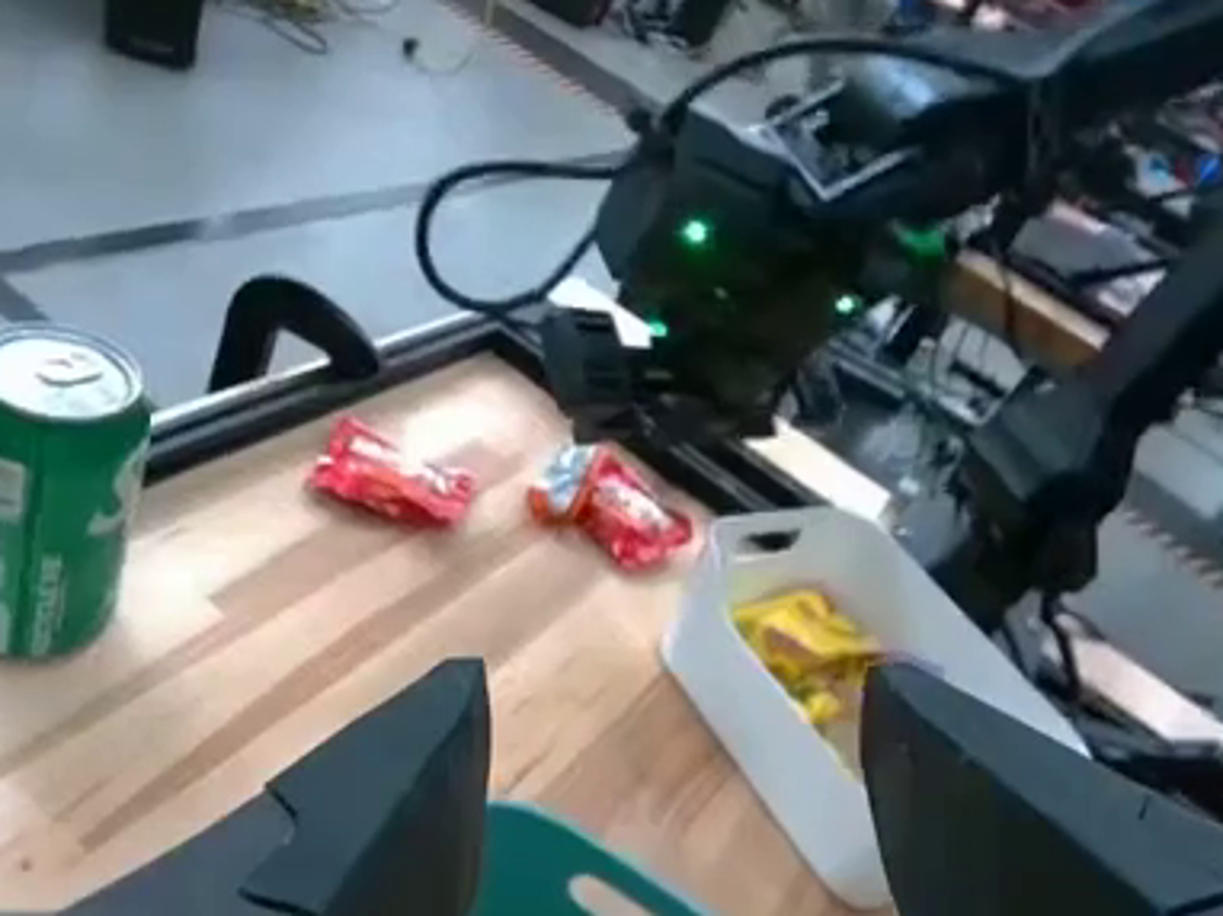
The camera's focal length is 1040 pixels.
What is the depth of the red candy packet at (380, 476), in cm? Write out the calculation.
Physical span ≈ 8.2 cm
Opposite edges: (323, 448), (458, 516)
Span in pixels = √((458 − 323)² + (516 − 448)²) = 151 px
Distance = focal length × physical span / span in pixels = 1040 × 8.2 / 151 = 56.5 cm
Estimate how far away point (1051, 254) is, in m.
1.664
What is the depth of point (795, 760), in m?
0.489
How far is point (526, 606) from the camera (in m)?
0.553
